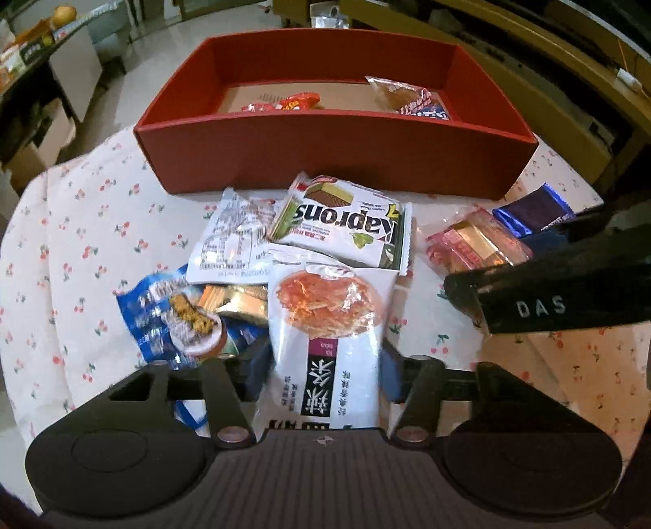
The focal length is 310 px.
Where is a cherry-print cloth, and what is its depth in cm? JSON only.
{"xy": [96, 224], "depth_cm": 20.4}
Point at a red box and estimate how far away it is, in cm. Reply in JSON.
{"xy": [197, 142], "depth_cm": 17.7}
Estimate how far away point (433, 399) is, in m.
0.075
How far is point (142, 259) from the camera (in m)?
0.190
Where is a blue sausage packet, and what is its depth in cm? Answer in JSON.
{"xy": [543, 208], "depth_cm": 21.1}
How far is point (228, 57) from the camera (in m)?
0.264
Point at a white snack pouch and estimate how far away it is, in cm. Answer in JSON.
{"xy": [346, 221], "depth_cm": 18.8}
